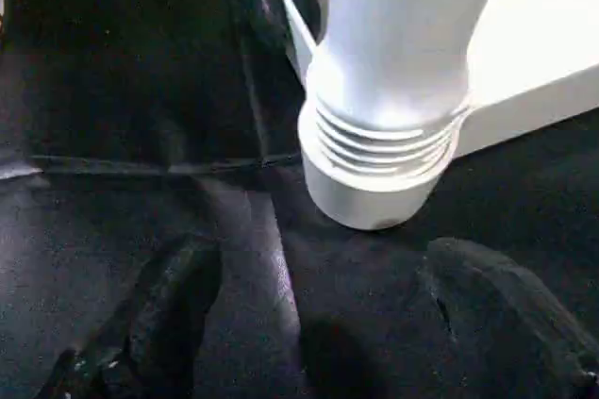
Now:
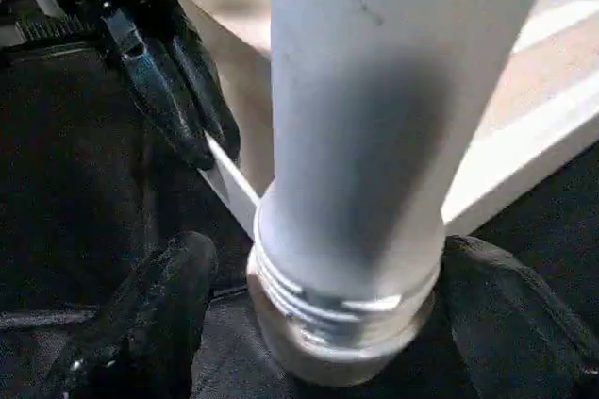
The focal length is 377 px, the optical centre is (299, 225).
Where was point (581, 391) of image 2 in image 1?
on the gripper
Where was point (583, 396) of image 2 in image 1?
on the gripper
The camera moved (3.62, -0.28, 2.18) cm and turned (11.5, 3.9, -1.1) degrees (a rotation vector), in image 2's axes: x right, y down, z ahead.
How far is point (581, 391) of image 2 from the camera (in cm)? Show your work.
Match in image 1: it moves with the camera, so can't triangulate
Estimated depth ≈ 5.7 cm
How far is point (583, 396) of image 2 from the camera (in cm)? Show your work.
Match in image 1: it moves with the camera, so can't triangulate
Estimated depth ≈ 5.7 cm
